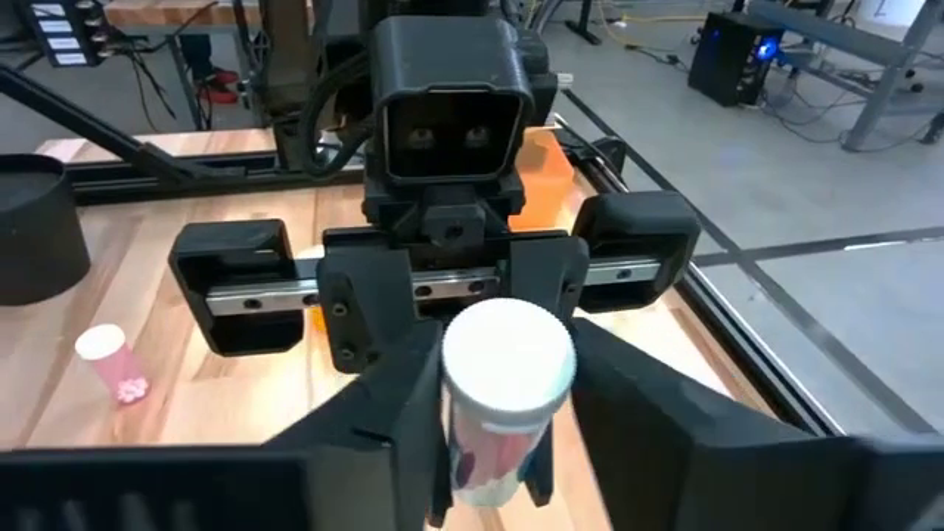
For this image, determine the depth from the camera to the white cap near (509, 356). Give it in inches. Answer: 3.5in
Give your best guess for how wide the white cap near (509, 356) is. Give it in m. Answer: 0.025m
